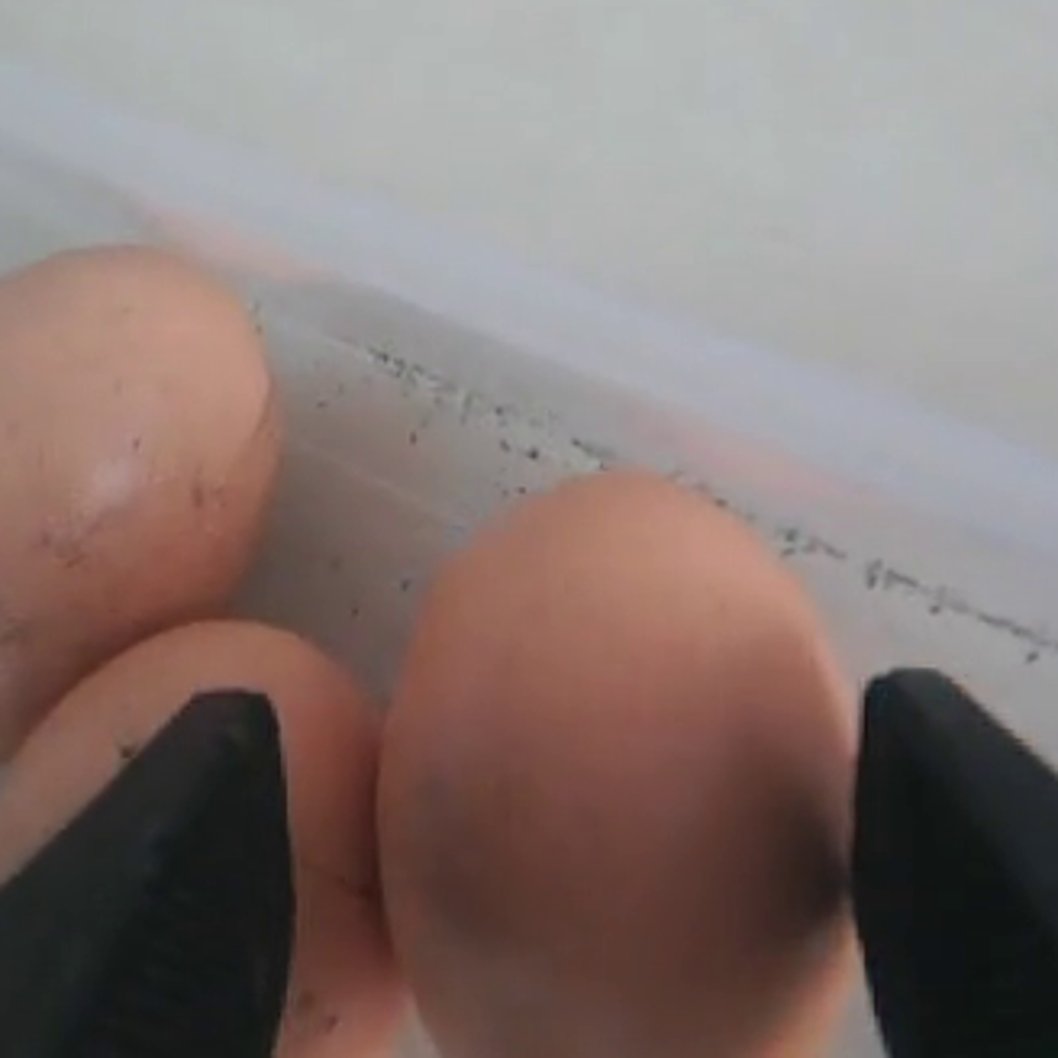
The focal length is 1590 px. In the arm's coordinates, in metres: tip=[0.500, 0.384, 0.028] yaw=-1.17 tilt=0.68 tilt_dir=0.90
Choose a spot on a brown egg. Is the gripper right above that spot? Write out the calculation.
Brown egg: at (53, 482)
Going straight down, the gripper lands at: (571, 804)
Gap right in the image ~ -0.059 m
Gap up in the image ~ 0.028 m
Image right, in the arm's axes = (cos(yaw), sin(yaw)) = (cos(-1.17), sin(-1.17)) = (0.390, -0.921)
Image up, in the arm's axes = (-sin(yaw), cos(yaw)) = (0.921, 0.390)
Move = gap right * image right + gap up * image up = -0.059 * (0.390, -0.921) + 0.028 * (0.921, 0.390) = (0.003, 0.065) m
Goal = tip + move = (0.500, 0.384) + (0.003, 0.065) = (0.503, 0.449) m
Distance to move = sqrt(0.003**2 + 0.065**2) = 0.065 m
Lined up (within 0.02 m)? 0.065 >= 0.02, so no
